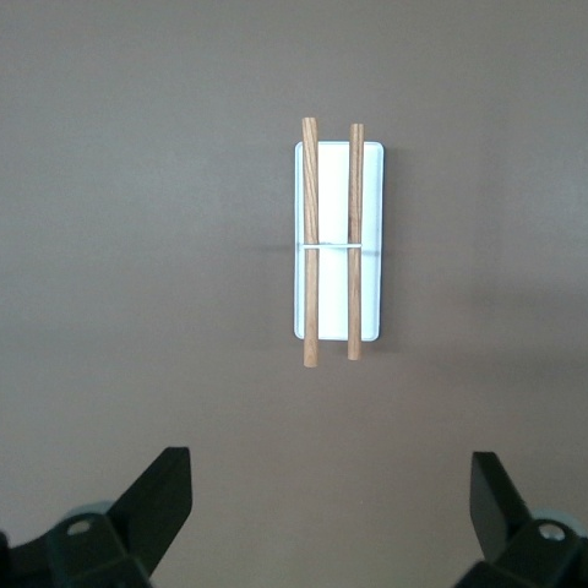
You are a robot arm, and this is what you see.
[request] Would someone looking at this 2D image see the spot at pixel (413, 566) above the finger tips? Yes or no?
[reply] no
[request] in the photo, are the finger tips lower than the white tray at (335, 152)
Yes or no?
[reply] yes
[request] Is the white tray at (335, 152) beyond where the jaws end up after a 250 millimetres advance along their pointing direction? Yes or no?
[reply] yes
